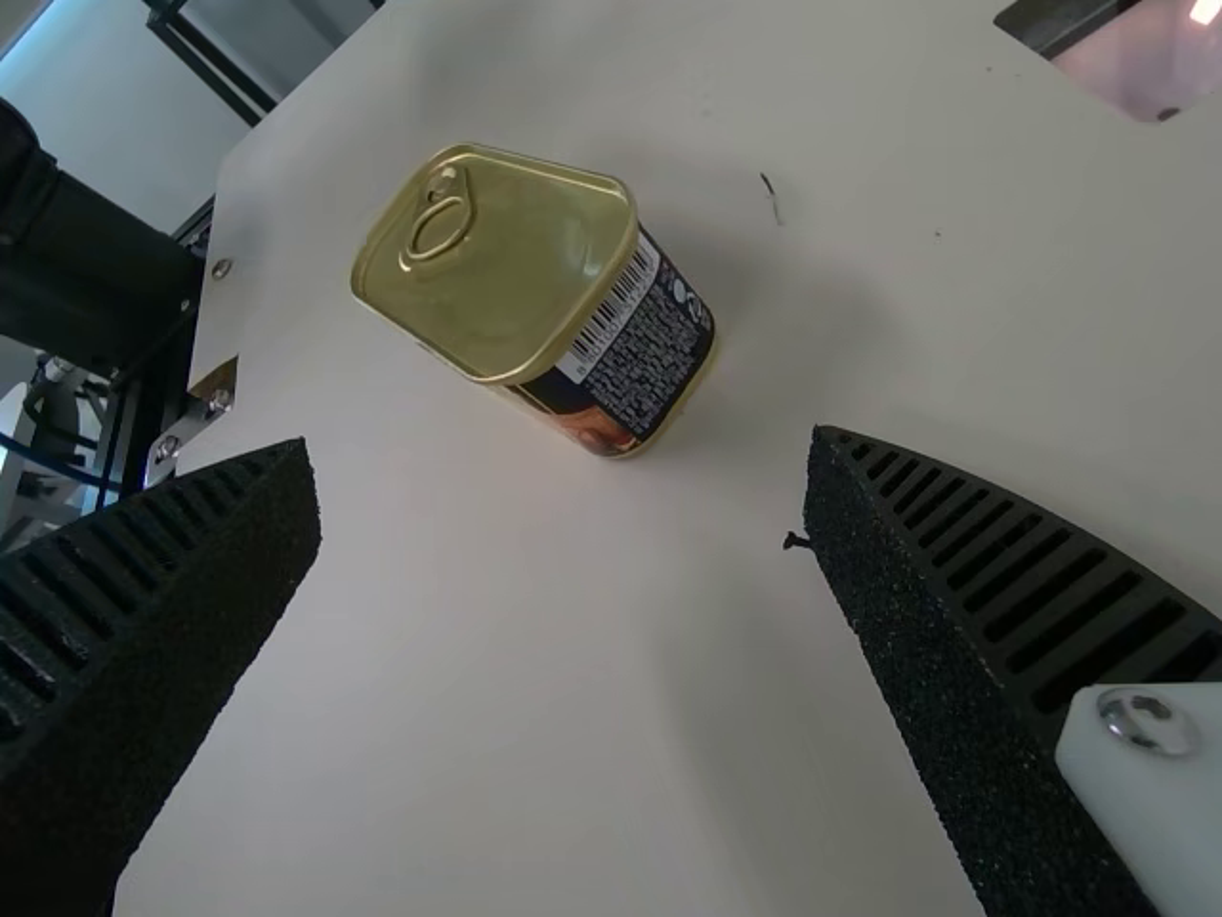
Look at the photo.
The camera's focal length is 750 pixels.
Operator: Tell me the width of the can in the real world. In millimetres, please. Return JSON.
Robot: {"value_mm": 56}
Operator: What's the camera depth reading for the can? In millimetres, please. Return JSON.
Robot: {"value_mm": 187}
